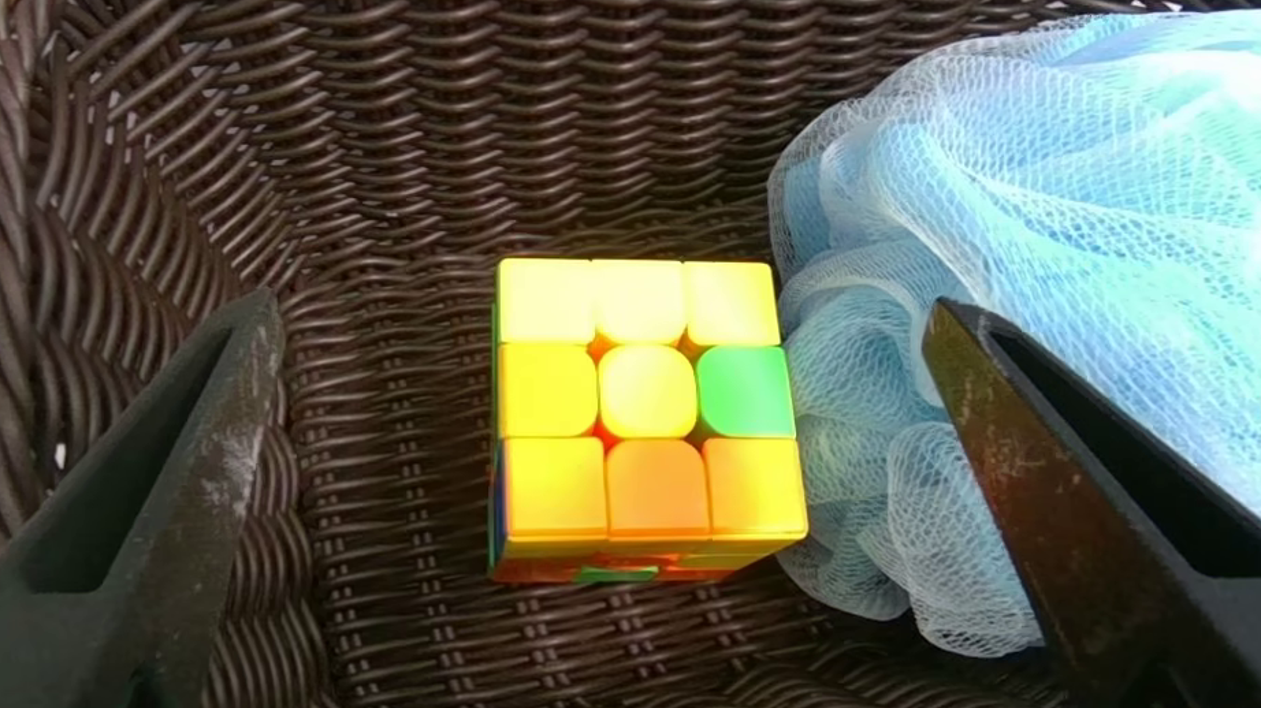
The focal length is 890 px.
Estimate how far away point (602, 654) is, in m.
0.210
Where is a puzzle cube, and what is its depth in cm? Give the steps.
Position in the image: (646, 464)
Edges: (494, 420), (792, 420)
Apparent size = 792 - 494 = 298 px
Actual size ≈ 5.6 cm
Distance = focal length × actual size / apparent size = 890 × 5.6 / 298 = 16.7 cm
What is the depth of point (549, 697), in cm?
20.4
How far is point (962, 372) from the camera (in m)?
0.112
